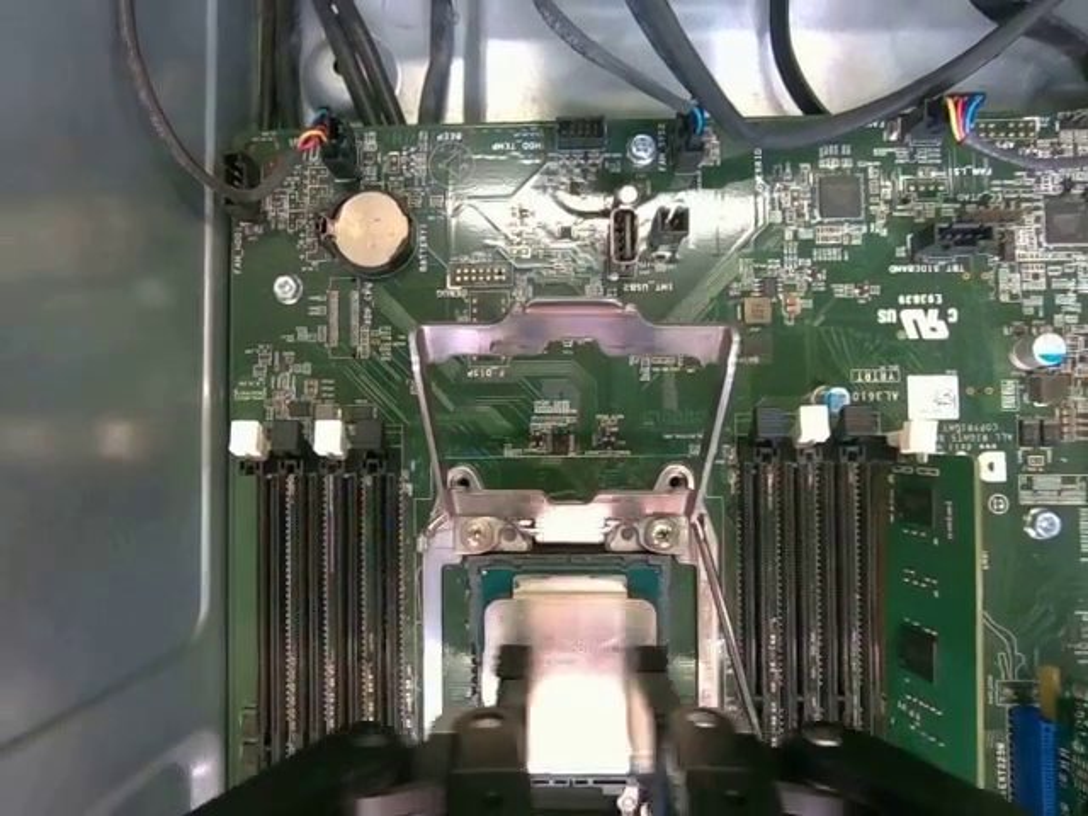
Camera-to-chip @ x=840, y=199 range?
17.5cm.

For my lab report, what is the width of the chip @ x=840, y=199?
1.1cm.

